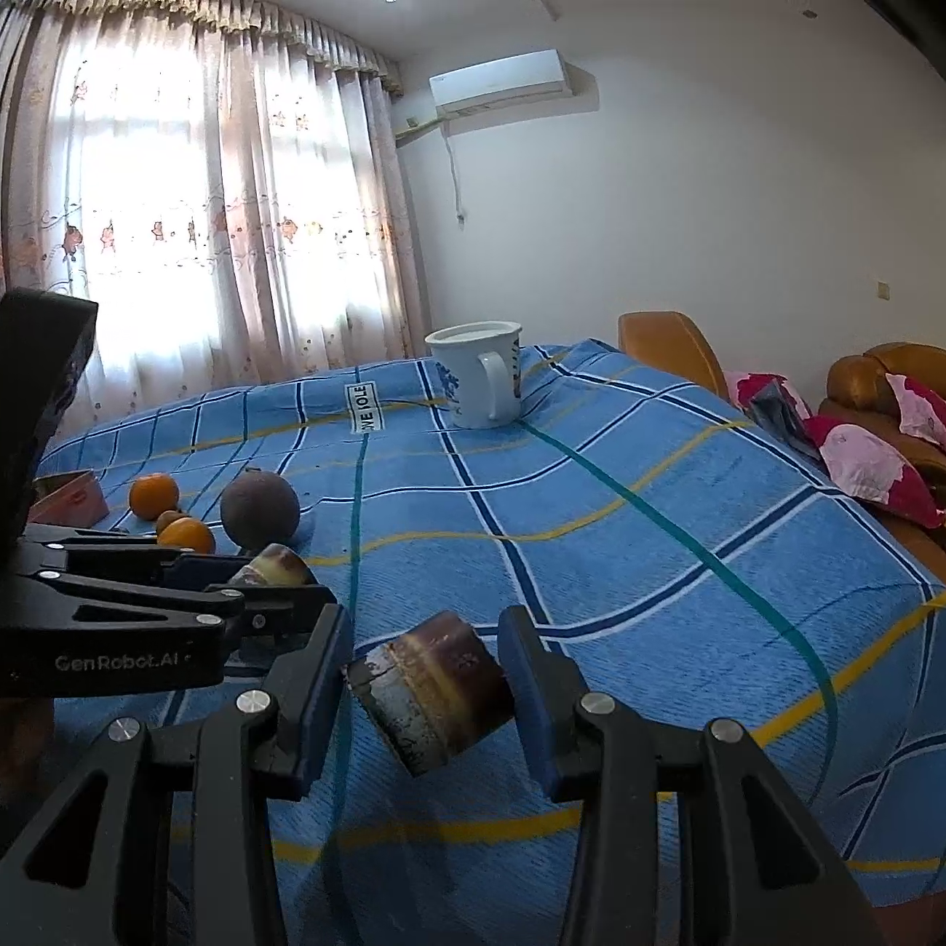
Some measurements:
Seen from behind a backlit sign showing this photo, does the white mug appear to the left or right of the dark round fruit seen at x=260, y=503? Left
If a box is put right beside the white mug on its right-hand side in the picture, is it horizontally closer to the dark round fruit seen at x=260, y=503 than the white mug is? No
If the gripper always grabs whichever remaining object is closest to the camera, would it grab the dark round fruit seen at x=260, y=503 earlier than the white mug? Yes
